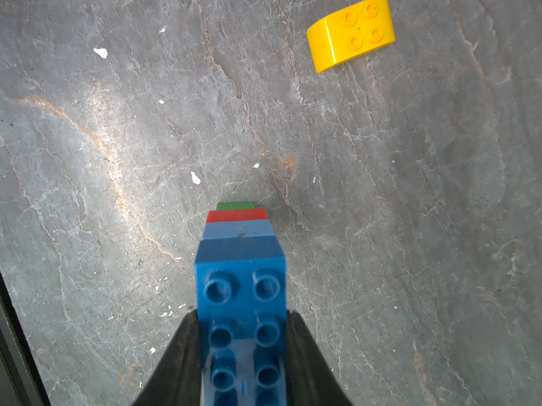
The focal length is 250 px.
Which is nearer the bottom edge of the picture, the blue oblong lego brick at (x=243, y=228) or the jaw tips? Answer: the jaw tips
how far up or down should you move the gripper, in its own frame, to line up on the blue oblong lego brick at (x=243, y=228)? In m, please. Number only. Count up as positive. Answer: 0.023
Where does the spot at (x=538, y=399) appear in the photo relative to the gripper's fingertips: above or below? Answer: below
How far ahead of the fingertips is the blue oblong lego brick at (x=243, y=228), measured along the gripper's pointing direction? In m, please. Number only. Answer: 0.029
